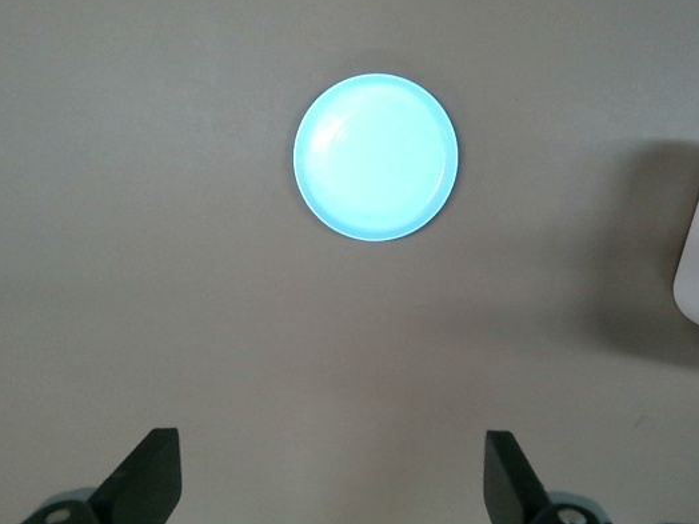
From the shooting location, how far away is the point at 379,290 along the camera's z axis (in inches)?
24.67

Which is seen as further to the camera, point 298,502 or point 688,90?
point 298,502

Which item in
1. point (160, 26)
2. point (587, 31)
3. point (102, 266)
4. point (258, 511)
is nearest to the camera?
point (587, 31)

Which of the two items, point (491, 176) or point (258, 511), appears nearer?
point (491, 176)

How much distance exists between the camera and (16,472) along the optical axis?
2.355 ft

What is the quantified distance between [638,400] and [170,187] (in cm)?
62.9

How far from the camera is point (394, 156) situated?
588mm

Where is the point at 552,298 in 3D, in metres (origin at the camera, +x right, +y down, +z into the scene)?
(0.243, 0.043, 0.610)

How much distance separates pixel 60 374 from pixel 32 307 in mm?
94

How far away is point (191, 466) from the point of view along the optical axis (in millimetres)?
693

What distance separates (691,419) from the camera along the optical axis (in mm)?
621

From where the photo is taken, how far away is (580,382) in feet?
2.051

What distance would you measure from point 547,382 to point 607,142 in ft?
0.962

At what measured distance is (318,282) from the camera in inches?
24.86

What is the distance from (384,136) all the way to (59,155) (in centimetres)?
39.4

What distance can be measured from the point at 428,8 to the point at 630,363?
0.479 m

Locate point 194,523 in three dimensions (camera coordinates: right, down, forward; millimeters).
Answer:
(-213, 359, 709)

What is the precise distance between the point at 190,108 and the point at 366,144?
21.1 centimetres

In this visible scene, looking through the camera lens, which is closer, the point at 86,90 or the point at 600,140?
the point at 600,140

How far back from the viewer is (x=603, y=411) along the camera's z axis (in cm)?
62.9

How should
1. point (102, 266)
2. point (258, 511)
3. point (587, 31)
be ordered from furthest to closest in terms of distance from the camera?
point (258, 511)
point (102, 266)
point (587, 31)

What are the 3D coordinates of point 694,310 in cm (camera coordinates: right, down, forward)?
(37.0, 5.2, 54.0)

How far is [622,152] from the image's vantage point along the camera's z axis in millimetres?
573
